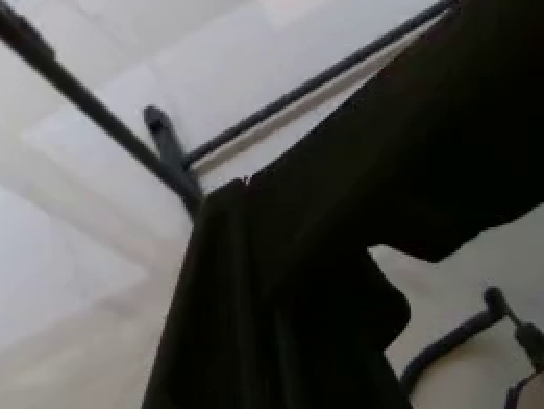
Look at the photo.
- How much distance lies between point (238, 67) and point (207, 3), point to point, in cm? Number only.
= 10.4
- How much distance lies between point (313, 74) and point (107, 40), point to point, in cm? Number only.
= 29.4
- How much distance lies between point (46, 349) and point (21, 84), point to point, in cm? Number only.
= 37.4
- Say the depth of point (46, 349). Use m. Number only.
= 0.745
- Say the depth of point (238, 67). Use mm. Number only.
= 860
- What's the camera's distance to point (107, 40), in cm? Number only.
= 91.5
